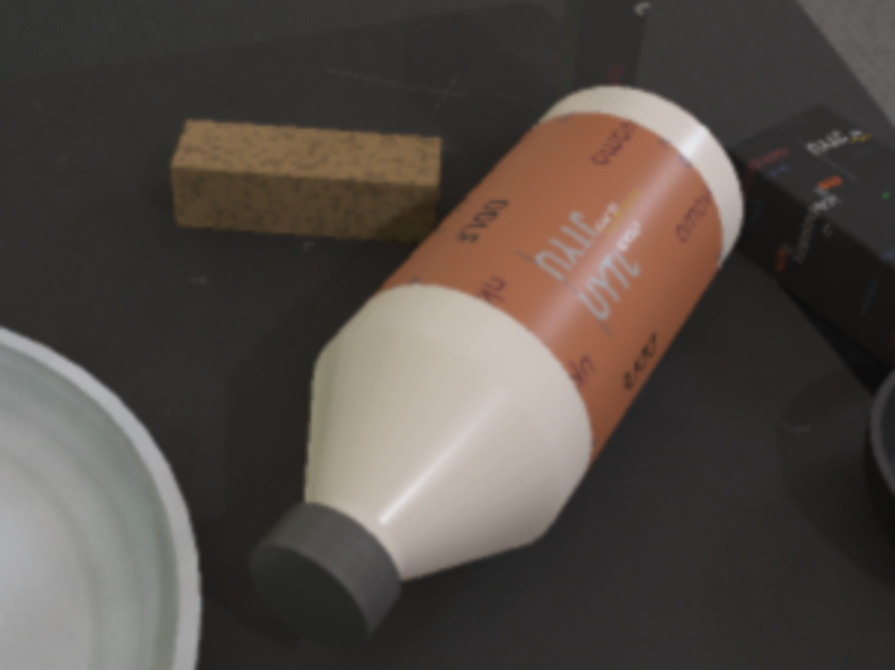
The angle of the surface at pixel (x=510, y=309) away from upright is 76 deg.
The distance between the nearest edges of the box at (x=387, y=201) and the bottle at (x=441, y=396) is 21 millimeters.
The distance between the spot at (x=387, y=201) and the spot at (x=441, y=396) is 130 millimeters.
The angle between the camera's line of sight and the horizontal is 44 deg.
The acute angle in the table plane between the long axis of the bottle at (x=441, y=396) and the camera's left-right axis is 60 deg.
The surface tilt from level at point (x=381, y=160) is 0 deg.
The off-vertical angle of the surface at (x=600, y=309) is 47 deg.
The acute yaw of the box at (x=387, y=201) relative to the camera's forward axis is 90 deg.
